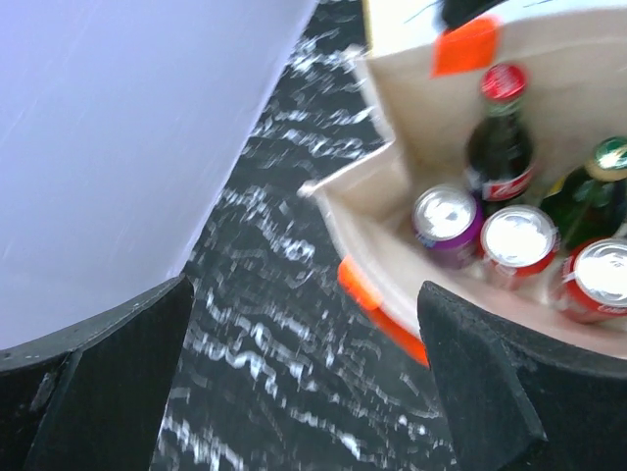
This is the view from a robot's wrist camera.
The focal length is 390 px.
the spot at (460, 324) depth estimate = 10.4 cm
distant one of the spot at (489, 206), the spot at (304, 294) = the spot at (304, 294)
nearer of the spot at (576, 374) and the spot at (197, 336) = the spot at (576, 374)
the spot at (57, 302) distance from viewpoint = 49.9 cm
